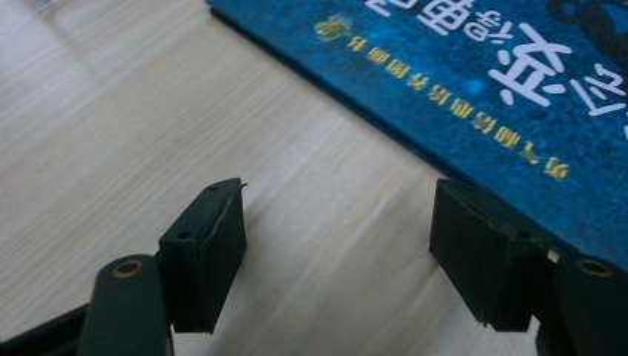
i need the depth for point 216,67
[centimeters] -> Around 14.4 cm.
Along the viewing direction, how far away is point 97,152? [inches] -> Around 5.0 in.
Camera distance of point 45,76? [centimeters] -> Around 14.0 cm.
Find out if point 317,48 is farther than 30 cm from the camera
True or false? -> False.
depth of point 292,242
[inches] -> Around 4.6 in.
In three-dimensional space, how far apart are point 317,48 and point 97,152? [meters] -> Around 0.103 m.
